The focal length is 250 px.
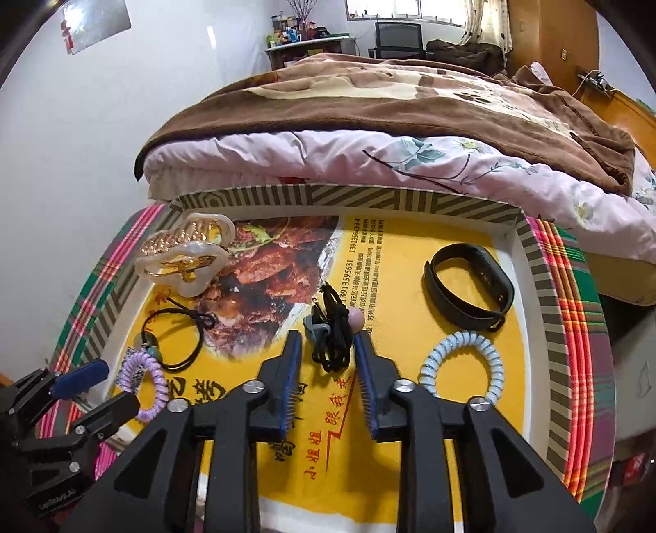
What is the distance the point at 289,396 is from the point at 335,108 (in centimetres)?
63.0

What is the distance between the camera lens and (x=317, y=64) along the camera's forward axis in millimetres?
773

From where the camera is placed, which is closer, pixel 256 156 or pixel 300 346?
pixel 300 346

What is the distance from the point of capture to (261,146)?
1.534 feet

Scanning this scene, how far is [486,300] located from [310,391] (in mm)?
129

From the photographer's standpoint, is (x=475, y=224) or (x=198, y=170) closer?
(x=475, y=224)

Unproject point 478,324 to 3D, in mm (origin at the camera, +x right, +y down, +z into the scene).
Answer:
(91, 29, 128)

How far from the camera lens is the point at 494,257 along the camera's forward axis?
16.7cm

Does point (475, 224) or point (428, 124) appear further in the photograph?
point (428, 124)

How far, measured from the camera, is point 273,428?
2.60 inches

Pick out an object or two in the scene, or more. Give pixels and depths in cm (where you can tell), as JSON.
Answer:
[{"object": "dark chair", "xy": [399, 39]}, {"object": "bed", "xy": [410, 135], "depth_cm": 42.1}, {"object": "pale floral quilt", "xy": [451, 163], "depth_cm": 35.8}, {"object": "tray", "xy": [533, 262], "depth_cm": 13.3}]

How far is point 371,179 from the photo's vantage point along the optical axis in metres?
0.417

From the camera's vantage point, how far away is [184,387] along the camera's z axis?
0.138 metres

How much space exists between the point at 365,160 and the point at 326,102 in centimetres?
31.1

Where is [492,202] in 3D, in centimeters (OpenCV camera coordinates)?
(12.9, -5.6, 15.9)

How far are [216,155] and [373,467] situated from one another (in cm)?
60.7

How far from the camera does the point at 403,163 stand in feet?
1.269

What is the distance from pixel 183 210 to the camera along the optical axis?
23.6 cm
